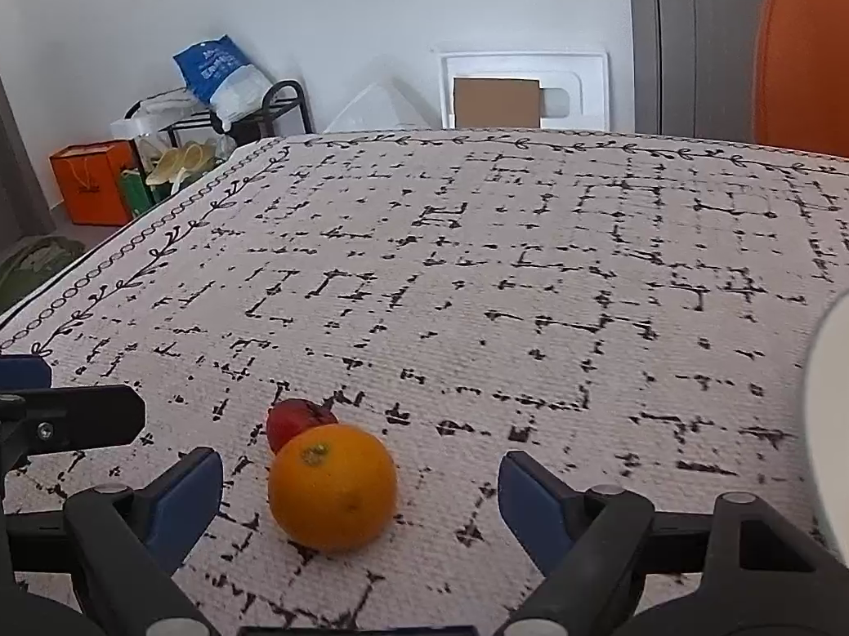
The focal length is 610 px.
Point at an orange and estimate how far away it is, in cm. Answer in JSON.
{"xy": [333, 475], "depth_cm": 16.4}
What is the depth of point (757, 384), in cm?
18.8
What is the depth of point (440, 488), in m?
0.189
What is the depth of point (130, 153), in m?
2.102
